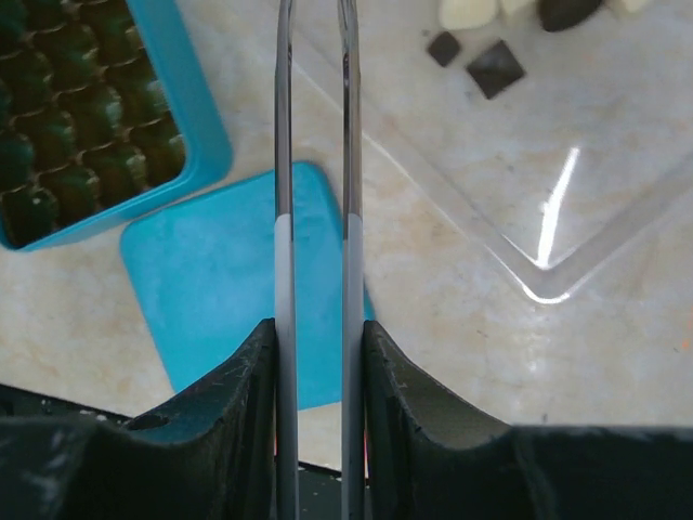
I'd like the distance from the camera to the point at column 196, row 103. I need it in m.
About 0.323 m from the camera.
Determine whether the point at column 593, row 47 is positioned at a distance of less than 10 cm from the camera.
no
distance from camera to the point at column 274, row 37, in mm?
That's 333 mm.
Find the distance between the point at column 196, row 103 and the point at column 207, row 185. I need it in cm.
My estimate is 6.6 cm.
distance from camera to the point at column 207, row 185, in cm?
The camera is 36.5 cm from the point at column 207, row 185.
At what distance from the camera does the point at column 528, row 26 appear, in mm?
Estimated at 299 mm.
